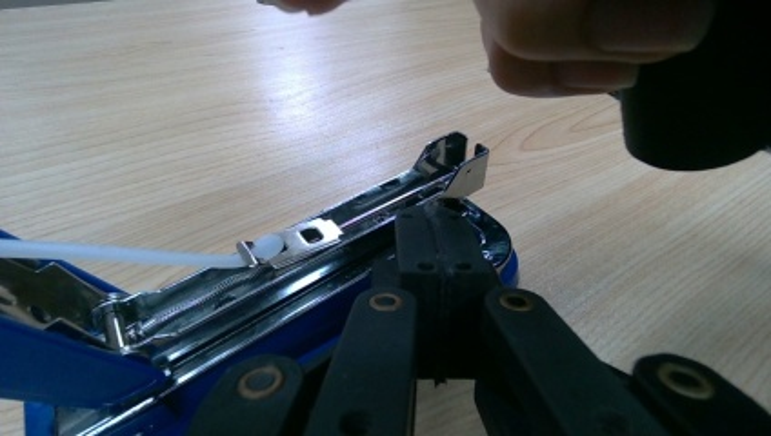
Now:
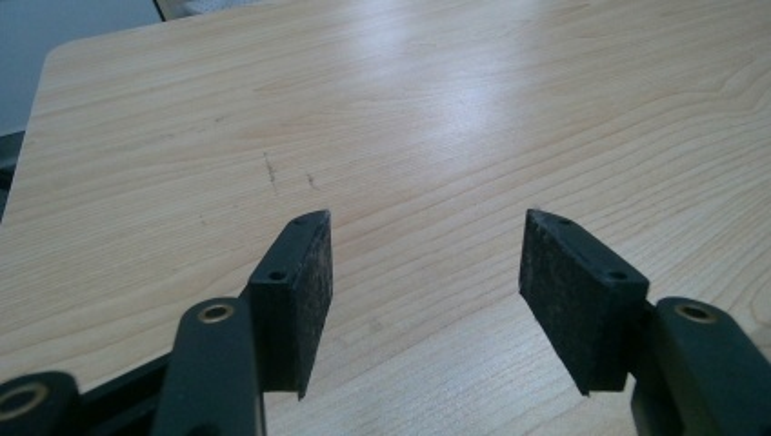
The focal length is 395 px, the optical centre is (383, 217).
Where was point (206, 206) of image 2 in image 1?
out of view
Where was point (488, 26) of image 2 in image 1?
[114, 47]
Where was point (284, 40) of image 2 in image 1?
out of view
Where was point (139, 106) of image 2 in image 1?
out of view
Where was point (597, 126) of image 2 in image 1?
[89, 138]
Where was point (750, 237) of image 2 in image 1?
[98, 262]
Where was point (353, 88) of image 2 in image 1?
out of view
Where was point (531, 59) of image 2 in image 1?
[114, 74]
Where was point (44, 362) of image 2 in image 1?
out of view
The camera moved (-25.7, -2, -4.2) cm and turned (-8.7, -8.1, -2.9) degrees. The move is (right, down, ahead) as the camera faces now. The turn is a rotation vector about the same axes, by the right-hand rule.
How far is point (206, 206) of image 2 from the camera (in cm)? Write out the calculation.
Match in image 1: out of view, so can't triangulate
Depth by eye ≈ 22.0 cm
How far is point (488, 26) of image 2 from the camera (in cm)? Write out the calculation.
Match in image 1: (114, 47)
Lens distortion: small
Without the rotation = (114, 47) rotated by (8.7, 8.1, 2.9) degrees = (182, -24)
Shift in x = 182 - 488 = -306 px
Pixels from centre = 182 - 383 = -201 px
Depth = (focal length × move right - pixels from centre × move ahead) / shift = (395 × (-25.7) - (-201) × (-4.2)) / (-306) = (-10151.5 - 844.2) / (-306) = -10995.7 / (-306) = 35.9 cm
